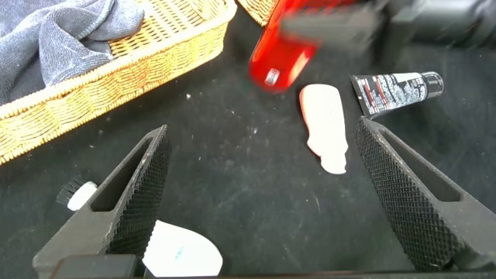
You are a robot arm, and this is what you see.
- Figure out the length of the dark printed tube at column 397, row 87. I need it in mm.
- About 129 mm.
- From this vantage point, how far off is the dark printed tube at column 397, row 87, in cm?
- About 37 cm.
